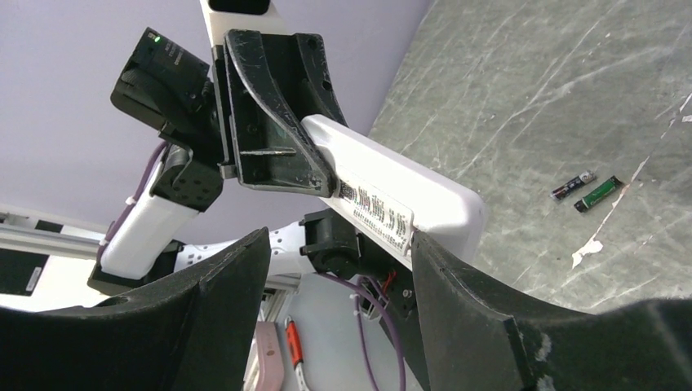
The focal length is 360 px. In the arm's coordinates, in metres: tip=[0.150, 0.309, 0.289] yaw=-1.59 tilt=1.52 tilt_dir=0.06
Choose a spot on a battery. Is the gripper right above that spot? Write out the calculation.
Battery: pixel (606, 187)
Going straight down, the gripper lands at: (397, 254)
Gap right in the picture ≈ 0.015 m
Gap up in the picture ≈ 0.115 m
Picture right, in the arm's axes = (cos(yaw), sin(yaw)) = (cos(-1.59), sin(-1.59)) = (-0.019, -1.000)
Picture up, in the arm's axes = (-sin(yaw), cos(yaw)) = (1.000, -0.019)
Move = gap right × picture right + gap up × picture up = 0.015 × (-0.019, -1.000) + 0.115 × (1.000, -0.019) = (0.115, -0.017) m
Target = tip + move = (0.150, 0.309) + (0.115, -0.017) = (0.265, 0.292) m
Length of the move = √(0.115² + (-0.017)²) = 0.116 m
Lined up (within 0.02 m)? 0.116 ≥ 0.02, so no
